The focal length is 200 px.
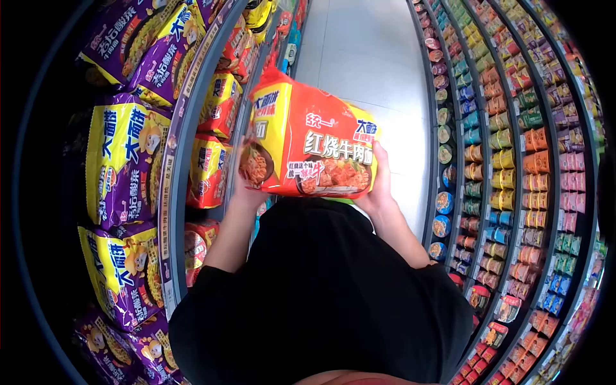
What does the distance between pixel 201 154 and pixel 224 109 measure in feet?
0.513

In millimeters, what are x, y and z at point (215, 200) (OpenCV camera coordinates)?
(-303, 14, 566)

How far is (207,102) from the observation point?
1.666 ft

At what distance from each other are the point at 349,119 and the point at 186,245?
50.6 cm

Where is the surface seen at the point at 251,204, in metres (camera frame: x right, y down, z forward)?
(-0.125, 0.017, 0.394)

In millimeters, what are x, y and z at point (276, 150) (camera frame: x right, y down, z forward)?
(-39, -49, 207)

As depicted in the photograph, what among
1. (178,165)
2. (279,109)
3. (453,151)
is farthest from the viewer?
(453,151)

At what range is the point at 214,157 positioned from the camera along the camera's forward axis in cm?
51.7

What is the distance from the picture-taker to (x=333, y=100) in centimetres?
24.2

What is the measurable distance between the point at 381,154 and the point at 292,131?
0.172 metres

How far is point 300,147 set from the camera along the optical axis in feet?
0.727

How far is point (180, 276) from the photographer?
32.4 centimetres

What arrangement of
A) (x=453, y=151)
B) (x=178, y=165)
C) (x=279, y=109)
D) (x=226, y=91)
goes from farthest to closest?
(x=453, y=151)
(x=226, y=91)
(x=178, y=165)
(x=279, y=109)

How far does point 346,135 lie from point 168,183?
0.328m

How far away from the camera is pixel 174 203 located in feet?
1.029

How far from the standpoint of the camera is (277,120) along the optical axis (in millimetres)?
202

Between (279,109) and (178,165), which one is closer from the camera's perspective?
(279,109)

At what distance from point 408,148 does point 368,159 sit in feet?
6.321

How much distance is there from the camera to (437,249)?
1431 millimetres

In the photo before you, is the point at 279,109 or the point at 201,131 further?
the point at 201,131

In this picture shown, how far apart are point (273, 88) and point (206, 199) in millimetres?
437

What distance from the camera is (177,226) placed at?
0.322 meters
